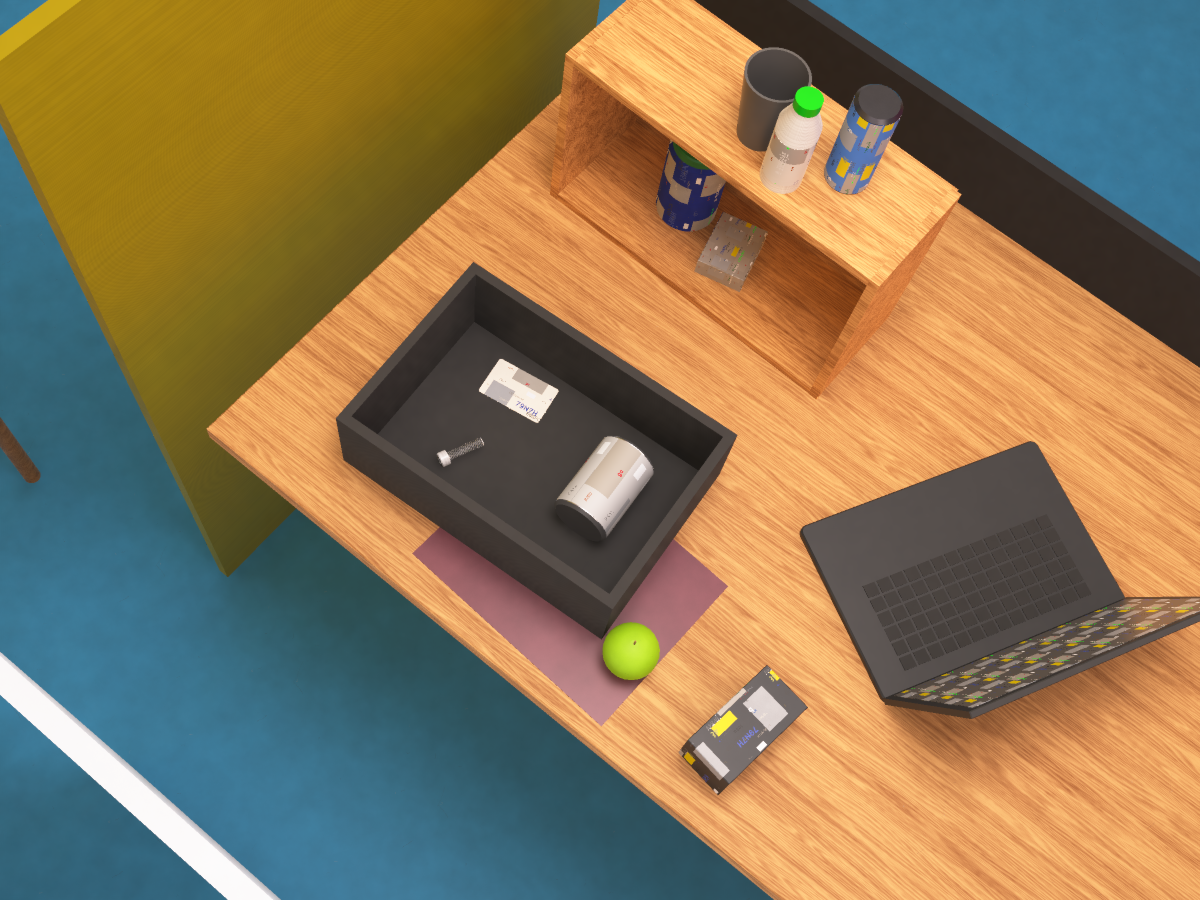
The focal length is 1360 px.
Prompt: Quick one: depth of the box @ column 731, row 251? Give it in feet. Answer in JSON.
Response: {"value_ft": 5.8}

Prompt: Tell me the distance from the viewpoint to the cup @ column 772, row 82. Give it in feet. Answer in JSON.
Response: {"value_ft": 5.0}

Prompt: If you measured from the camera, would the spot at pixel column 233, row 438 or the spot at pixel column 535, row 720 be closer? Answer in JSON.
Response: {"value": "spot at pixel column 233, row 438"}

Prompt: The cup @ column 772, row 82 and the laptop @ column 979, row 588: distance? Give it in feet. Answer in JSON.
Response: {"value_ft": 2.1}

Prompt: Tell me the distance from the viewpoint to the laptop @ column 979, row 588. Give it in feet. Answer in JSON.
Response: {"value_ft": 5.4}

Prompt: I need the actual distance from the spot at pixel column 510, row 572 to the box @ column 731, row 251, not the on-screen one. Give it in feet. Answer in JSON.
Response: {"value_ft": 1.7}

